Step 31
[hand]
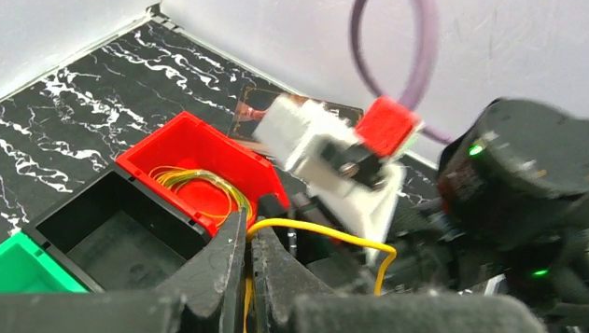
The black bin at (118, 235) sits 47.0cm from the camera.
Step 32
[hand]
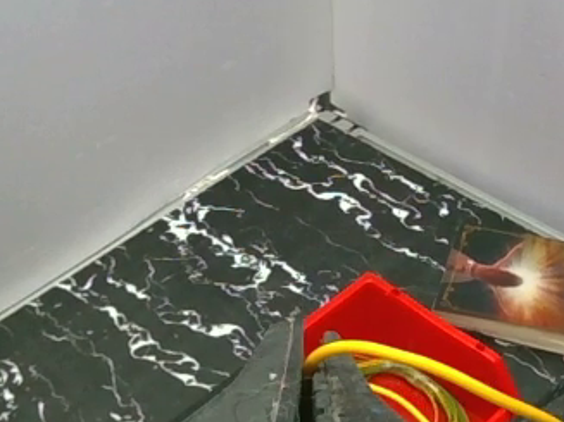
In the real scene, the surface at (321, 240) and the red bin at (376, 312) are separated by 16.3cm, point to point.
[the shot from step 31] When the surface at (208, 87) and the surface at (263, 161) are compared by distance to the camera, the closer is the surface at (263, 161).
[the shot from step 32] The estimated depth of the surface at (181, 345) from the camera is 70.9cm.
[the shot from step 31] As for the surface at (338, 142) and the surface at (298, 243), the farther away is the surface at (298, 243).
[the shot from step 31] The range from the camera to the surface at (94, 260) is 44.3cm.
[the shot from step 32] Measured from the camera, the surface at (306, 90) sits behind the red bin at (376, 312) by 31.6cm.
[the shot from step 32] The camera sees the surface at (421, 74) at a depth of 87.1cm.
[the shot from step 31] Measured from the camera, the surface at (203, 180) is 54.8cm away.
